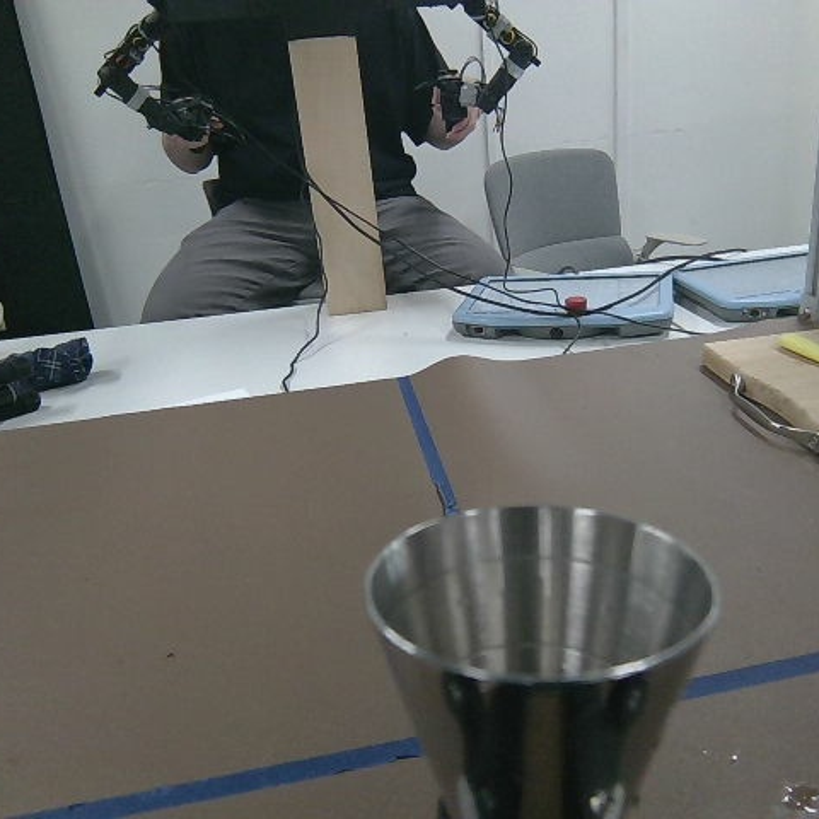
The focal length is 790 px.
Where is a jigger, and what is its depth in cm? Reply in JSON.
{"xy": [541, 630], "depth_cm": 22.4}
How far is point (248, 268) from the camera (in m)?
1.419
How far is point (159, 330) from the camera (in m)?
1.245
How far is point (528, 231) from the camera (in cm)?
213.7
